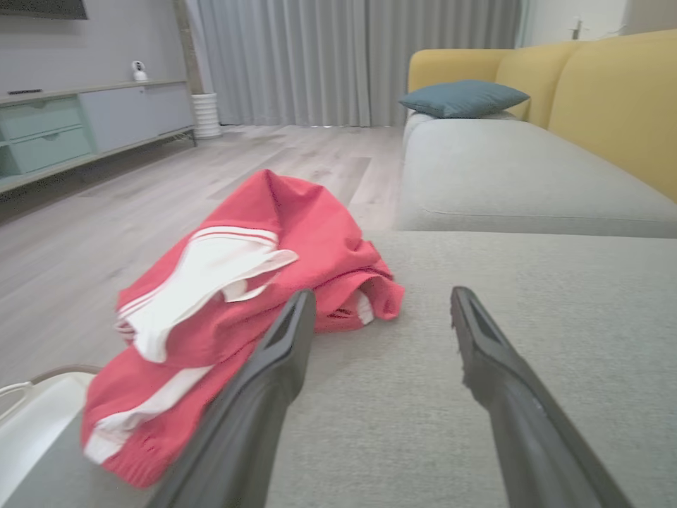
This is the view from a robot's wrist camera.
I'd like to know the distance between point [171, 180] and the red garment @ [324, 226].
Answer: Around 210.0 cm.
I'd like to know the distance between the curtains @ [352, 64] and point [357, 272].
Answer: Around 371.4 cm.
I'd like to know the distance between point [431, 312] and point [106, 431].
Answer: Around 24.6 cm.
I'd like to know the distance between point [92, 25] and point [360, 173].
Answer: Around 200.5 cm.
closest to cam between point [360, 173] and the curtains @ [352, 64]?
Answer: Point [360, 173], by the look of it.
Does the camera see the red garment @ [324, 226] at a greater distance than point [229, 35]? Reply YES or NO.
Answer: NO.
